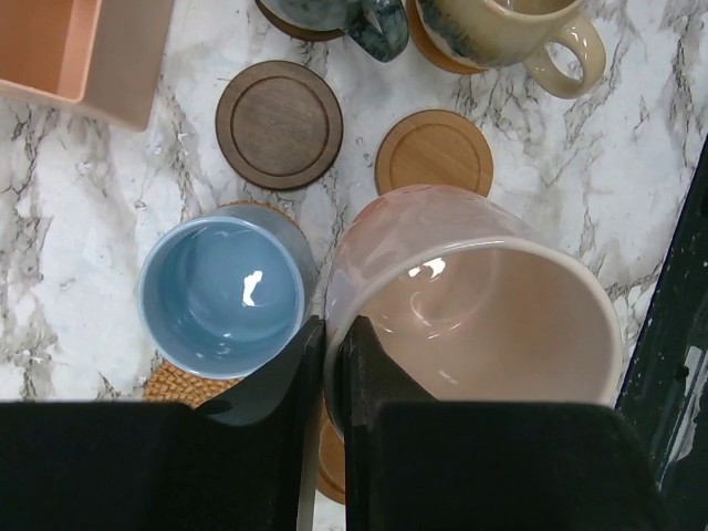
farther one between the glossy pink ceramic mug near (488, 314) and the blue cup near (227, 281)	the blue cup
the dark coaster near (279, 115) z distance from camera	31 centimeters
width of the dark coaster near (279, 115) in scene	9 centimeters
